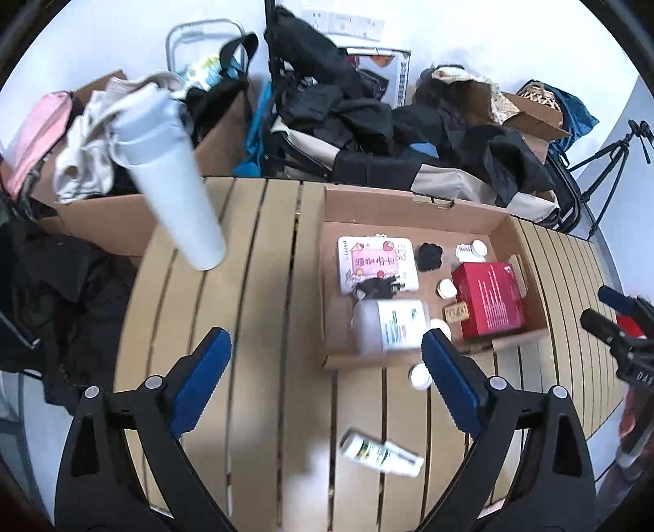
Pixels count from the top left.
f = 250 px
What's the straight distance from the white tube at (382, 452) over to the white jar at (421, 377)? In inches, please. 4.0 in
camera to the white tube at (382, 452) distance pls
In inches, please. 8.5 in
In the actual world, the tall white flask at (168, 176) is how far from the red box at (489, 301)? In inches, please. 15.3 in
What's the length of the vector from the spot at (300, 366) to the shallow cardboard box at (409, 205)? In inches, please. 9.9 in
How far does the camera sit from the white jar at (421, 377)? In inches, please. 10.2 in
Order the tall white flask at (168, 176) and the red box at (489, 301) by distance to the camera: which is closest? the tall white flask
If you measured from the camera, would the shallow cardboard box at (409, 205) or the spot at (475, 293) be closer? the spot at (475, 293)
